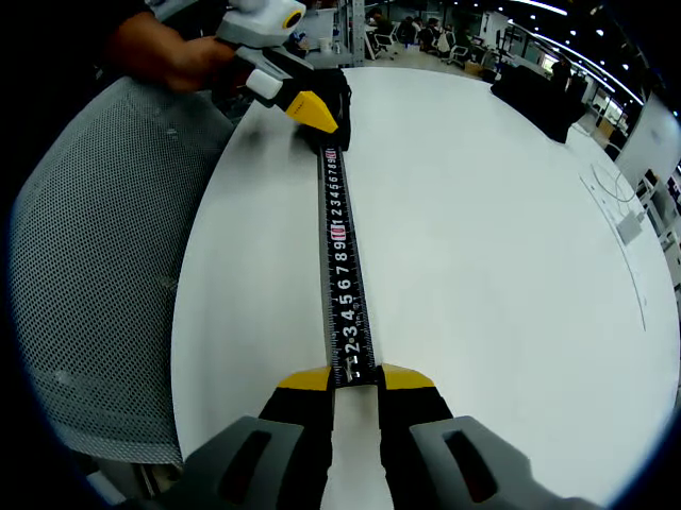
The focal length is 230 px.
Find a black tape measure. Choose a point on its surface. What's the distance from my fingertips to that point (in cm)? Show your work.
Where the fingertips would meet: pixel (355, 364), depth ~ 12.5 cm
Black tape measure: pixel (353, 363), depth ~ 11.5 cm
Ahead = object depth - fingertip depth = 11.5 - 12.5 = -1.0 cm
Right of the fingertips ~ -0.1 cm
Down from the fingertips ~ -0.5 cm
Distance = sqrt(ahead**2 + right**2 + down**2) = sqrt((-1.0)**2 + (-0.1)**2 + (-0.5)**2) = 1.1 cm
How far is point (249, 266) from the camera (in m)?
0.163
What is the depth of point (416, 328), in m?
0.136
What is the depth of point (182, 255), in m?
0.195
